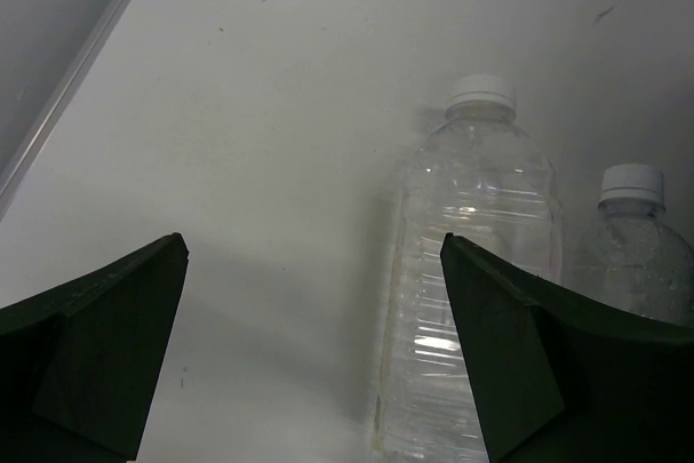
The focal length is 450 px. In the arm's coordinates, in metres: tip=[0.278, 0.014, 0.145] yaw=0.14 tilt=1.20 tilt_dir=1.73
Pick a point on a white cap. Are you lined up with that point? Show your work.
White cap: pixel (639, 182)
Spot straight below the gripper: (331, 289)
Error right in the picture ≈ 0.173 m
Error up in the picture ≈ 0.049 m
Picture right, in the arm's axes = (cos(yaw), sin(yaw)) = (cos(0.14), sin(0.14)) = (0.990, 0.140)
Picture up, in the arm's axes = (-sin(yaw), cos(yaw)) = (-0.140, 0.990)
Move = error right · picture right + error up · picture up = 0.173 · (0.990, 0.140) + 0.049 · (-0.140, 0.990) = (0.164, 0.073) m
Goal = tip + move = (0.278, 0.014) + (0.164, 0.073) = (0.442, 0.087) m
Length of the move = √(0.164² + 0.073²) = 0.180 m
Lined up (within 0.02 m)? 0.180 ≥ 0.02, so no
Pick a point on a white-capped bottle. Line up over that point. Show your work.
White-capped bottle: pixel (479, 177)
Spot straight below the gripper: (331, 289)
Error right in the picture ≈ 0.079 m
Error up in the picture ≈ 0.047 m
Picture right, in the arm's axes = (cos(yaw), sin(yaw)) = (cos(0.14), sin(0.14)) = (0.990, 0.140)
Picture up, in the arm's axes = (-sin(yaw), cos(yaw)) = (-0.140, 0.990)
Move = error right · picture right + error up · picture up = 0.079 · (0.990, 0.140) + 0.047 · (-0.140, 0.990) = (0.072, 0.058) m
Goal = tip + move = (0.278, 0.014) + (0.072, 0.058) = (0.350, 0.072) m
Length of the move = √(0.072² + 0.058²) = 0.092 m
Lined up to begin with (within 0.02 m)? 0.092 ≥ 0.02, so no
